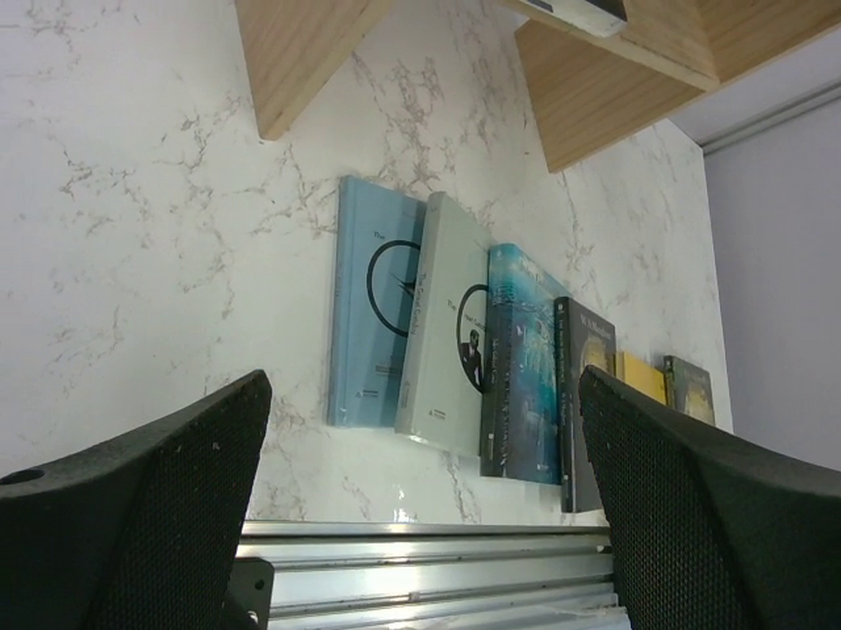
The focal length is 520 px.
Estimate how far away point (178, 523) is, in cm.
9.6
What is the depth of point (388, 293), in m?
0.450
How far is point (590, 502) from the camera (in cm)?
51.7
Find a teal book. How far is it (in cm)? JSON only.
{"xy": [381, 222], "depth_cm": 46.2}
